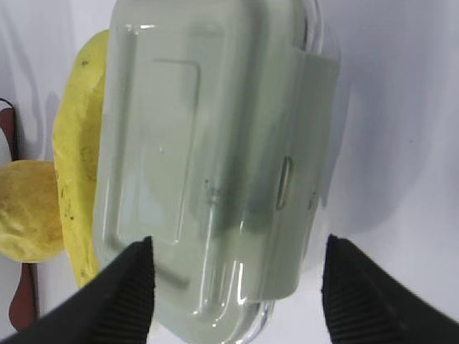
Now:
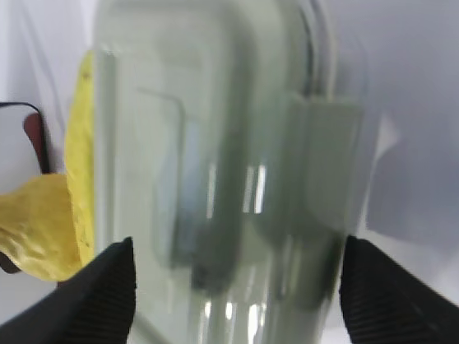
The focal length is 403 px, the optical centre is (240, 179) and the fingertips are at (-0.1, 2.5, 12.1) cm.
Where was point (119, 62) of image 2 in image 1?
[138, 37]
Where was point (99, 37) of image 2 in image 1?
[120, 17]
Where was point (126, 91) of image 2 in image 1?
[143, 63]
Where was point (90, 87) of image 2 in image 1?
[90, 70]
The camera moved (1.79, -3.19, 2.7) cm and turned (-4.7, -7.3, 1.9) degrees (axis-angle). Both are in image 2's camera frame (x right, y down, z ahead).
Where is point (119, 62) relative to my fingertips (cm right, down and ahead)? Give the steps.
In image 1: (138, 37)
Lens distortion: small
With the camera's turn undone = (138, 37) rotated by (4.7, 7.3, -1.9) degrees = (184, 5)
Shift in x = 184 - 119 = 65 px
Pixels from centre = 184 - 240 = -56 px
Depth = (focal length * move right - pixels from centre * move ahead) / shift = (403 * 1.79 - (-56) * 2.7) / 65 = (721.37 - (-151.2)) / 65 = 872.57 / 65 = 13.4 cm
Right of the camera = (x - centre x) * depth / focal length = (119 - 240) * 13.4 / 403 = -4.0 cm
Down from the camera = (y - centre y) * depth / focal length = (62 - 179) * 13.4 / 403 = -3.9 cm
From the fingertips = (right, down, depth) - fingertips = (-4.0, -3.9, 13.4) - (-0.1, 2.5, 12.1) = (-3.9, -6.4, 1.3) cm
If I closed now, would that point be between the fingertips? no
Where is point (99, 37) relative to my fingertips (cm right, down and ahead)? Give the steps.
In image 1: (120, 17)
Lens distortion: small
With the camera's turn undone = (120, 17) rotated by (4.7, 7.3, -1.9) degrees = (165, -14)
Shift in x = 165 - 99 = 66 px
Pixels from centre = 165 - 240 = -75 px
Depth = (focal length * move right - pixels from centre * move ahead) / shift = (403 * 1.79 - (-75) * 2.7) / 66 = (721.37 - (-202.5)) / 66 = 923.87 / 66 = 14.0 cm
Right of the camera = (x - centre x) * depth / focal length = (99 - 240) * 14.0 / 403 = -4.9 cm
Down from the camera = (y - centre y) * depth / focal length = (37 - 179) * 14.0 / 403 = -4.9 cm
From the fingertips = (right, down, depth) - fingertips = (-4.9, -4.9, 14.0) - (-0.1, 2.5, 12.1) = (-4.8, -7.4, 1.9) cm
If I closed now, would that point be between the fingertips? no
